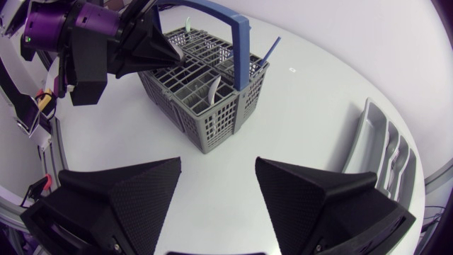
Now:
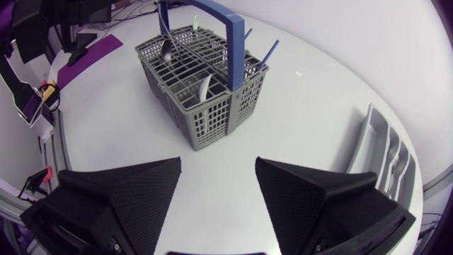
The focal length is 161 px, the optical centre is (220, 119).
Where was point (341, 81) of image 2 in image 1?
[338, 76]
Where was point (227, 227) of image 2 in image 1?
[230, 225]
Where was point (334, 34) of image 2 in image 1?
[329, 28]
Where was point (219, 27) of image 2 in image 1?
[214, 28]
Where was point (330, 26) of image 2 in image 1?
[325, 20]
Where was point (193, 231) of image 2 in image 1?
[198, 232]
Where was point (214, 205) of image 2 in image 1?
[217, 206]
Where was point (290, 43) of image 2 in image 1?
[286, 39]
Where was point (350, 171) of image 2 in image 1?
[347, 167]
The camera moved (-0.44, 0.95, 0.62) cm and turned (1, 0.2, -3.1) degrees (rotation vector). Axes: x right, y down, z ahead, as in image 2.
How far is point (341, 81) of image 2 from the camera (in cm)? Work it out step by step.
In image 1: (338, 76)
Lens distortion: too large to triangulate
Depth by eye ≈ 41.6 cm
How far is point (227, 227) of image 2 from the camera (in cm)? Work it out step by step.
In image 1: (230, 225)
Lens distortion: too large to triangulate
Depth by eye ≈ 20.5 cm
